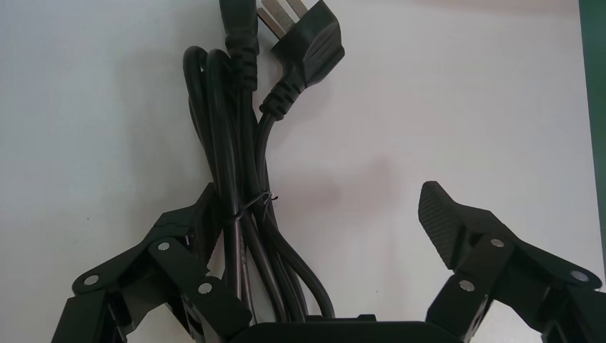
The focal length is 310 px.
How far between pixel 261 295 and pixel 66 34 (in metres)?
0.141

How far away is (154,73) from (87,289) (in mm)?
96

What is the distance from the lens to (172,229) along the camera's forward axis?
0.350ft

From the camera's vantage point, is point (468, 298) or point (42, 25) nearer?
point (468, 298)

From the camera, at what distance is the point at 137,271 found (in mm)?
95

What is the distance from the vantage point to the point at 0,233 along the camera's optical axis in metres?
0.120

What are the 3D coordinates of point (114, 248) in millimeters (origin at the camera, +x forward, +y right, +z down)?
(134, -82, 32)

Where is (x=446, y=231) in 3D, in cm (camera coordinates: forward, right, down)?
(12.4, 5.6, 2.3)

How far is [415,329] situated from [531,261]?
0.052 meters

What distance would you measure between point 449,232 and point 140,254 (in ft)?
0.362

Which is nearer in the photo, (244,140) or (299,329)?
(299,329)

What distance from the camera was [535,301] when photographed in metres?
0.092

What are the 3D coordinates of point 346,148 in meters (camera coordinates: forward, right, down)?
(0.171, 0.023, -0.014)

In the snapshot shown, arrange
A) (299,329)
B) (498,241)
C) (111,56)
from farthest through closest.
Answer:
1. (111,56)
2. (498,241)
3. (299,329)

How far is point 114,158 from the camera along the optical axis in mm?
134

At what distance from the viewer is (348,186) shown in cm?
17.1

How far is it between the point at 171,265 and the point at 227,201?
0.043 metres

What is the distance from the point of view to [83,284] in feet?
0.277

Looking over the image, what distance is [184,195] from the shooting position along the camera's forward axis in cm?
14.5

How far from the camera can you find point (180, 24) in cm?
14.4

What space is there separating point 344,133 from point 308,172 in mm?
31

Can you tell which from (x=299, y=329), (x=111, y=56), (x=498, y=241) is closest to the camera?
(x=299, y=329)

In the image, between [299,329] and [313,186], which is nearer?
[299,329]
